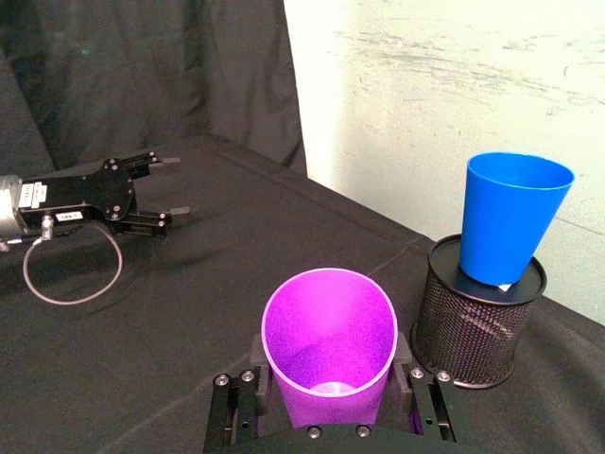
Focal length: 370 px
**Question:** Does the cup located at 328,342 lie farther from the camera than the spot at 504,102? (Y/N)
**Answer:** N

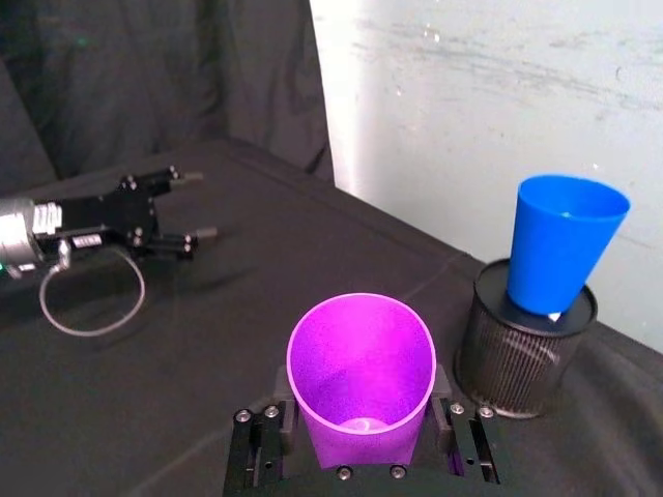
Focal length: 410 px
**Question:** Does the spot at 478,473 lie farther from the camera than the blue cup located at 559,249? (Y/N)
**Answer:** N

